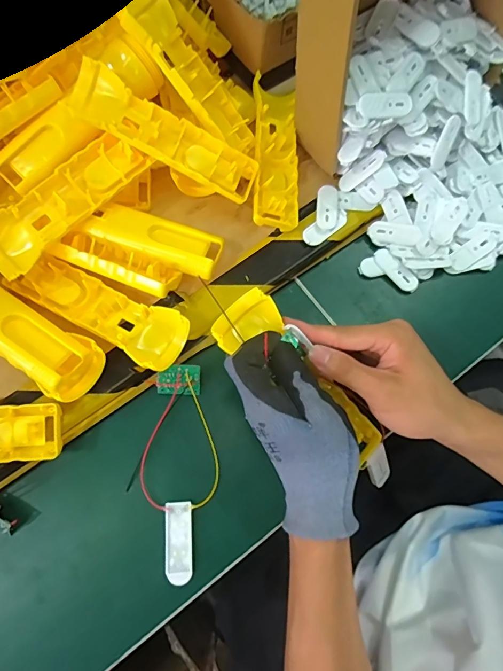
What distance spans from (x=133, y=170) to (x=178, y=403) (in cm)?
20.3

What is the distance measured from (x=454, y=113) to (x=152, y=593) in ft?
1.566

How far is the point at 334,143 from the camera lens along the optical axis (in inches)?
14.23

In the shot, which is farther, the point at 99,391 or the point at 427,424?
the point at 99,391

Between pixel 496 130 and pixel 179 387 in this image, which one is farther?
pixel 496 130

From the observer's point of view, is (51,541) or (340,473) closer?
(340,473)

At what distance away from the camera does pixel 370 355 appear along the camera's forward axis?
0.312 m

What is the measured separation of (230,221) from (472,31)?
269mm

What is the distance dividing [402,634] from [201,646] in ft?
0.909

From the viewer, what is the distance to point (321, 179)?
404 mm

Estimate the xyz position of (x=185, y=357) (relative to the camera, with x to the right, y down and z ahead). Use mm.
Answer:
(-57, 19, 356)

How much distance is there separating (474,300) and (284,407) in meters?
0.239

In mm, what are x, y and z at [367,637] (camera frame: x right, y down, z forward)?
(101, 262, 360)

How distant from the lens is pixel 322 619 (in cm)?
27.9

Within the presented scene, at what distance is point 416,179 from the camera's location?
1.294ft

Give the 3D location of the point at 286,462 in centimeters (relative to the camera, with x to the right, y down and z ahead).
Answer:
(2.4, 8.8, 28.7)

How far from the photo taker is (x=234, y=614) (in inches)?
17.23

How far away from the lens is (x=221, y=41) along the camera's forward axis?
1.358 ft

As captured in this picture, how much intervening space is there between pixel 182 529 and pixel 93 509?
0.075 m

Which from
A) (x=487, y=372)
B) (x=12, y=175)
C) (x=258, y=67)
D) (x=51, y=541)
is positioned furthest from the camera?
(x=487, y=372)

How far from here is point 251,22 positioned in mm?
375

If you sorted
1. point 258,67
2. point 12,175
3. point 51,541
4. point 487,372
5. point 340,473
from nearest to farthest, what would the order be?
point 340,473
point 51,541
point 12,175
point 258,67
point 487,372

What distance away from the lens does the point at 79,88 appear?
0.335 m
